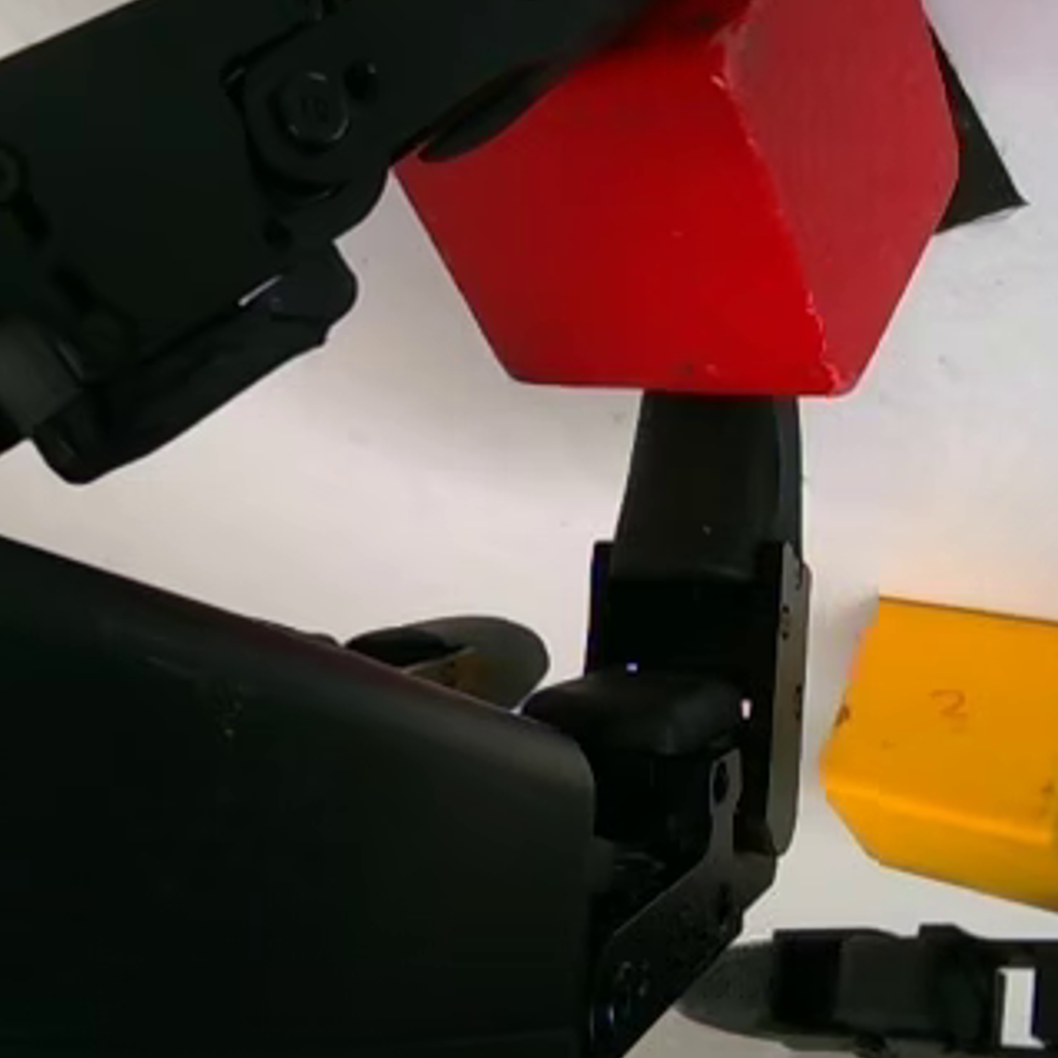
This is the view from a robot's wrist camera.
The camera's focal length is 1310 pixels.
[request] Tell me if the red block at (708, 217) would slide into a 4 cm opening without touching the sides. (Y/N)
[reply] N
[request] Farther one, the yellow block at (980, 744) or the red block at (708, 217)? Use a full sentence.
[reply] Of the yellow block at (980, 744) and the red block at (708, 217), the one with the larger depth is the yellow block.
